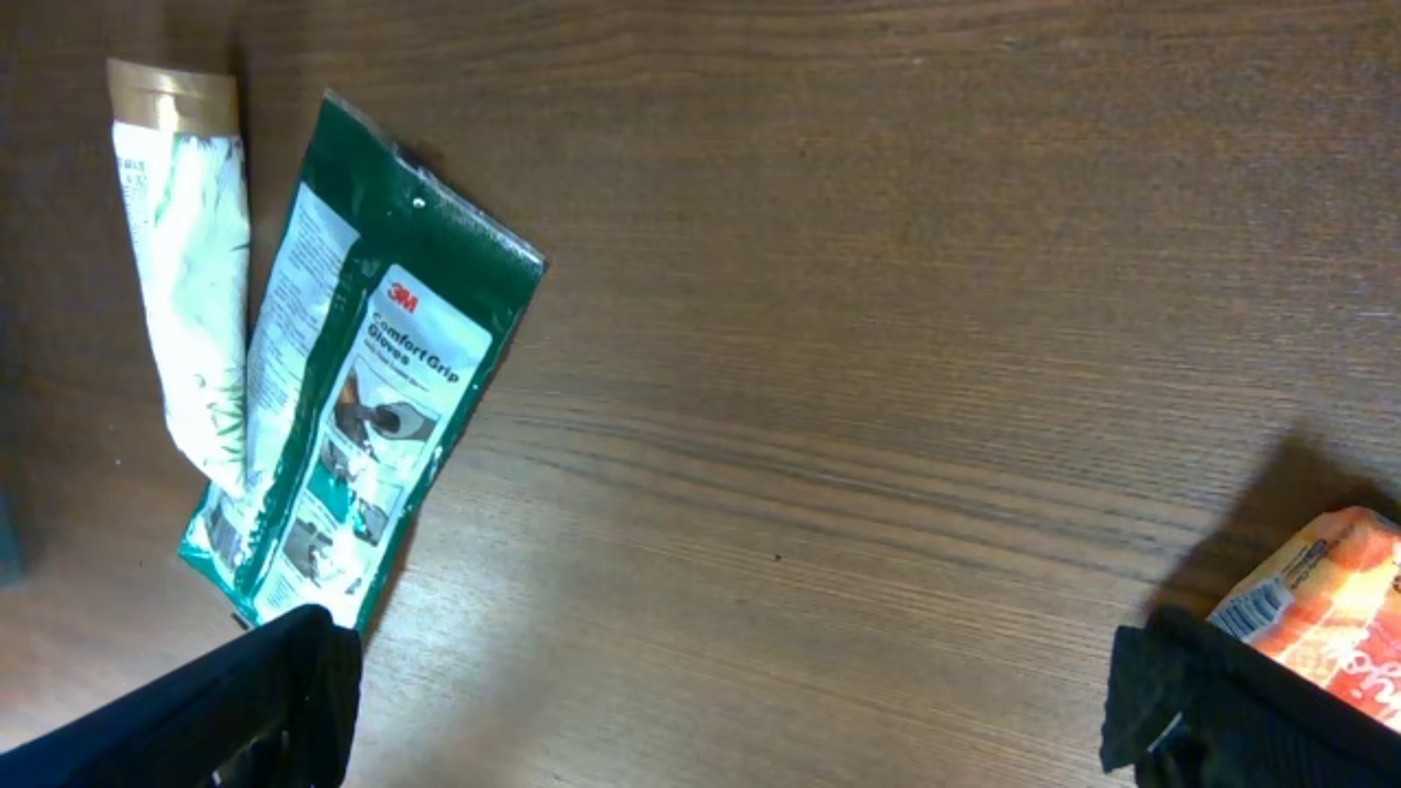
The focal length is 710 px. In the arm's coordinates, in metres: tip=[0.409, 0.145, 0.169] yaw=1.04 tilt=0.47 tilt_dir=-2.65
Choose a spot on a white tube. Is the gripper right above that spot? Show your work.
White tube: at (178, 143)
Going straight down, the gripper lands at: (891, 405)
Error right in the image ≈ -0.312 m
Error up in the image ≈ 0.100 m
Image right, in the arm's axes = (cos(yaw), sin(yaw)) = (cos(1.04), sin(1.04)) = (0.506, 0.862)
Image up, in the arm's axes = (-sin(yaw), cos(yaw)) = (-0.862, 0.506)
Move = error right * image right + error up * image up = -0.312 * (0.506, 0.862) + 0.100 * (-0.862, 0.506) = (-0.244, -0.218) m
Target = tip + move = (0.409, 0.145) + (-0.244, -0.218) = (0.165, -0.073) m
Length of the move = sqrt((-0.244)^2 + (-0.218)^2) = 0.327 m
Lined up (within 0.02 m)? 0.327 >= 0.02, so no
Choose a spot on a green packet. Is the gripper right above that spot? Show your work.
Green packet: at (401, 285)
Going straight down, the gripper lands at: (891, 405)
Error right in the image ≈ -0.217 m
Error up in the image ≈ 0.037 m
Image right, in the arm's axes = (cos(yaw), sin(yaw)) = (cos(1.04), sin(1.04)) = (0.506, 0.862)
Image up, in the arm's axes = (-sin(yaw), cos(yaw)) = (-0.862, 0.506)
Move = error right * image right + error up * image up = -0.217 * (0.506, 0.862) + 0.037 * (-0.862, 0.506) = (-0.142, -0.168) m
Target = tip + move = (0.409, 0.145) + (-0.142, -0.168) = (0.267, -0.023) m
Length of the move = sqrt((-0.142)^2 + (-0.168)^2) = 0.220 m
Lined up (within 0.02 m)? 0.220 >= 0.02, so no
